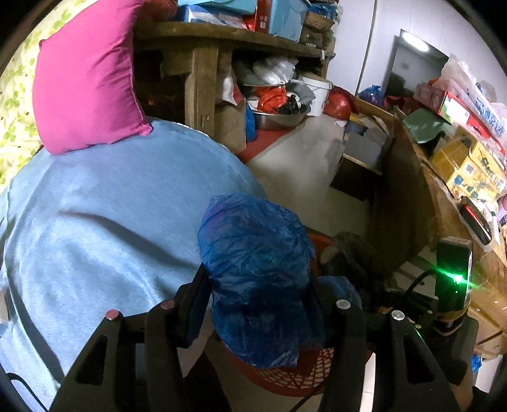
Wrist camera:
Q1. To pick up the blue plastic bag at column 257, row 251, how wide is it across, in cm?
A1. I'd put it at 5.2 cm.

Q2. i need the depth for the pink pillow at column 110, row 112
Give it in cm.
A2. Somewhere near 24.3 cm.

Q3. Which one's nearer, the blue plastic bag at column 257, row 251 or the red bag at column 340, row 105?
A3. Closer: the blue plastic bag

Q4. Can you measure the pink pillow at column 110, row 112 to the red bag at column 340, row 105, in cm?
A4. 180.1 cm or so.

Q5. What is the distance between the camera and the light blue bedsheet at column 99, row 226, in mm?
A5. Approximately 181 mm.

